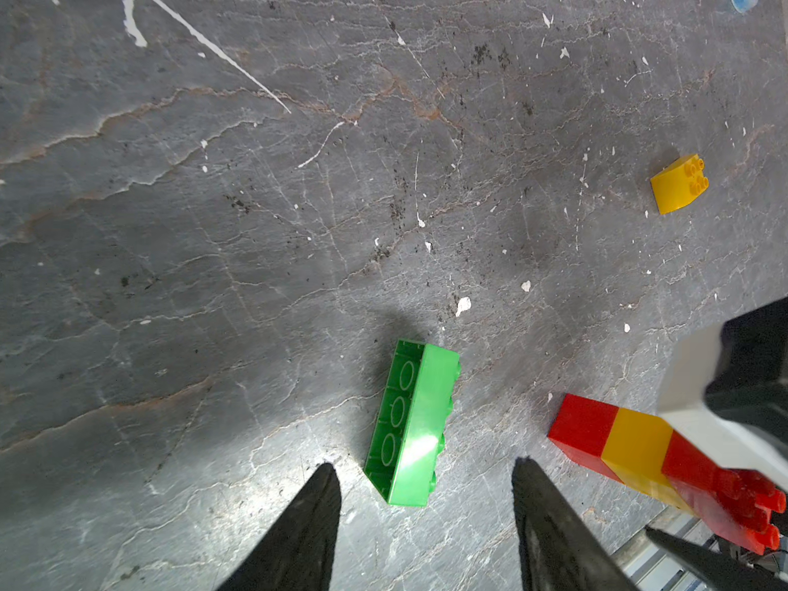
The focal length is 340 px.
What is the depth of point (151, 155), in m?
0.131
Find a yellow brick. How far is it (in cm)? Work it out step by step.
Location: (678, 182)
Edge pixels: (653, 192), (703, 175)
Span in pixels = sqrt((703 - 653)**2 + (192 - 175)**2) = 53 px
Physical span ~ 4.7 cm
Distance from the camera = focal length * physical span / span in pixels = 340 * 4.7 / 53 = 30.2 cm
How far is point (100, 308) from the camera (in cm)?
12.2
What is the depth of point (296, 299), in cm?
15.4
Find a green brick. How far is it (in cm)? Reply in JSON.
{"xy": [414, 424], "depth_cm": 14.5}
